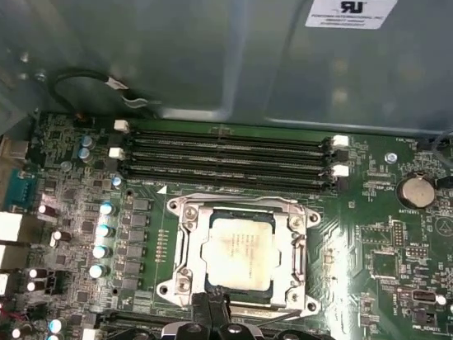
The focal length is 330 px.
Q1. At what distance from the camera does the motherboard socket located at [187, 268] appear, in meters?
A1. 0.213 meters

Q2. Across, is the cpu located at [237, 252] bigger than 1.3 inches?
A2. Yes

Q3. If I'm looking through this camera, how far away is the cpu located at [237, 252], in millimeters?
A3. 210 millimeters

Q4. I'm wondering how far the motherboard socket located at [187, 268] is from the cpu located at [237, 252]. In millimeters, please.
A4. 34 millimeters

